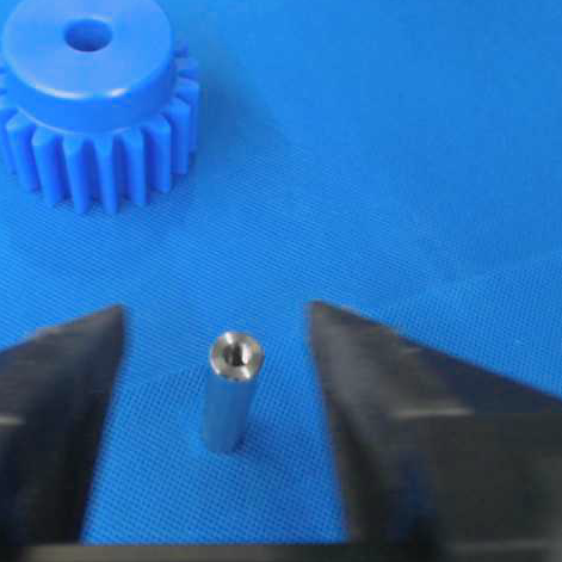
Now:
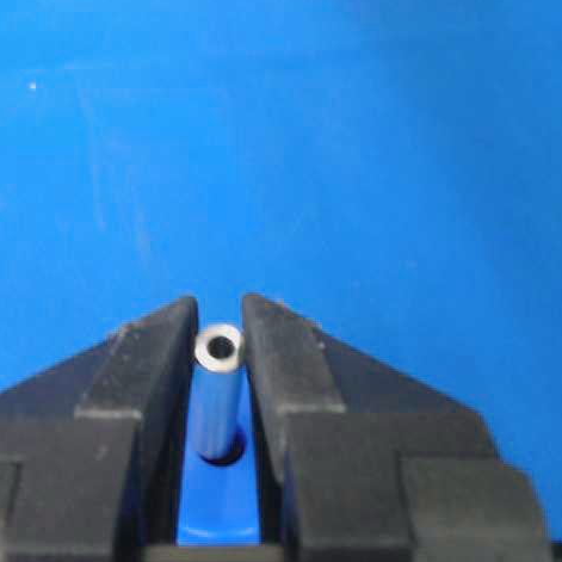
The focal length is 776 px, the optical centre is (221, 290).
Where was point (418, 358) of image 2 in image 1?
[288, 34]
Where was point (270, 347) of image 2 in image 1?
on the gripper
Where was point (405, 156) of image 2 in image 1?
out of view
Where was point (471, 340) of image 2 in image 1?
[338, 20]
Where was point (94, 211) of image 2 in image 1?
out of view
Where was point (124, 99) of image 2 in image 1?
out of view
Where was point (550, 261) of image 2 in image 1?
out of view
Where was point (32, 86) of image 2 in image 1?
out of view
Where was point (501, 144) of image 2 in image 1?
out of view
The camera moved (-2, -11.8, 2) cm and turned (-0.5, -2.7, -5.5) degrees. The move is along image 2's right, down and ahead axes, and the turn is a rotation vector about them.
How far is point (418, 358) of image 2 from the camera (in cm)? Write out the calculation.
In image 1: (288, 34)
Lens distortion: small
With the camera's turn undone = (288, 34) rotated by (0.5, 2.7, 5.5) degrees = (350, 34)
Disparity in y = 34 − 358 = -324 px
Pixels from centre = 34 − 290 = -256 px
Depth = (focal length × move down − pixels from centre × move ahead) / disparity = (776 × (-11.8) − (-256) × 2) / (-324) = (-9156.8 − (-512)) / (-324) = -8644.8 / (-324) = 26.7 cm
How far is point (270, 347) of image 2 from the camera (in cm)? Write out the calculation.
In image 1: it moves with the camera, so can't triangulate
Depth by eye ≈ 12.2 cm
